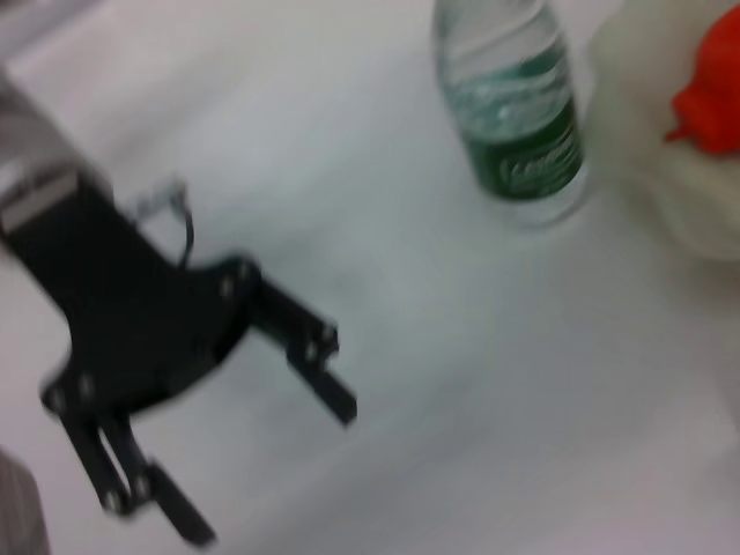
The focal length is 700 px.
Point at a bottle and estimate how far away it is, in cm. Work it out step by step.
Position in the image: (513, 109)
Opposite edges: (446, 105), (571, 89)
Span in the image = √((571 - 446)² + (105 - 89)²) = 126 px
Actual span ≈ 5.8 cm
Depth = focal length × actual span / span in the image = 700 × 5.8 / 126 = 32.2 cm
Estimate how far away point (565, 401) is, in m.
0.339
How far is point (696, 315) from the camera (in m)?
0.339
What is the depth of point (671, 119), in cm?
37.9
